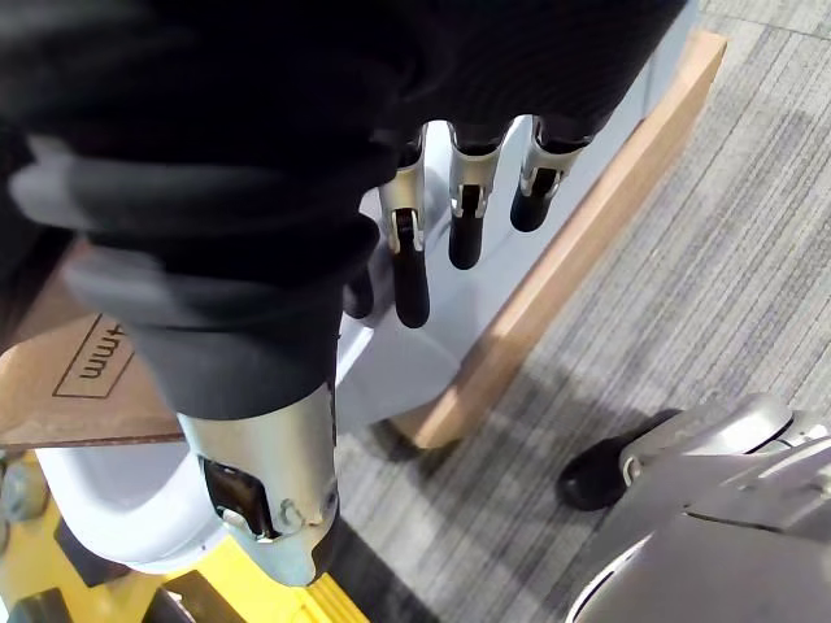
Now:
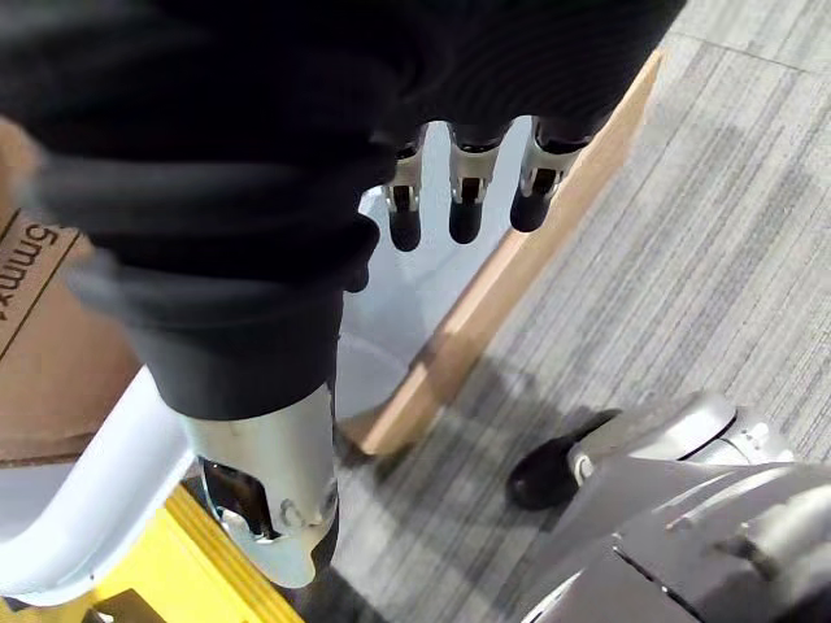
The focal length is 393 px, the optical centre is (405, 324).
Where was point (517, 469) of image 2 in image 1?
[568, 468]
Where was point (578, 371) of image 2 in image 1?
[634, 370]
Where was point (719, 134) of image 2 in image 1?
[787, 120]
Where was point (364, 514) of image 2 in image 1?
[410, 508]
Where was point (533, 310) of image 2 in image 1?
[584, 307]
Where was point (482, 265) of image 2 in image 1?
[538, 259]
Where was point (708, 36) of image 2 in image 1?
[771, 20]
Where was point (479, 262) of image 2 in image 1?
[535, 256]
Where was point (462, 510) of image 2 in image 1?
[511, 508]
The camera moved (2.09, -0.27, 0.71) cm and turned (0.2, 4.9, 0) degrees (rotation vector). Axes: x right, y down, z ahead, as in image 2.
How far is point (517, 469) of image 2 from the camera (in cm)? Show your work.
In image 1: (568, 468)
Lens distortion: small
With the camera's turn undone = (568, 468) rotated by (-0.2, -4.9, 0) degrees = (530, 465)
Disparity in x = 530 - 517 = 13 px
Pixels from centre = 530 - 405 = 125 px
Depth = (focal length · move right - pixels from centre · move ahead) / disparity = (393 · 2.09 - 125 · 0.71) / 13 = (821.37 - 88.75) / 13 = 732.62 / 13 = 56.4 cm
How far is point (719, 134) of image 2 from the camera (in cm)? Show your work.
In image 1: (787, 120)
Lens distortion: small
With the camera's turn undone = (787, 120) rotated by (-0.2, -4.9, 0) degrees = (726, 137)
Disparity in x = 726 - 719 = 7 px, too small to triangulate
Depth ≈ 57.0 cm
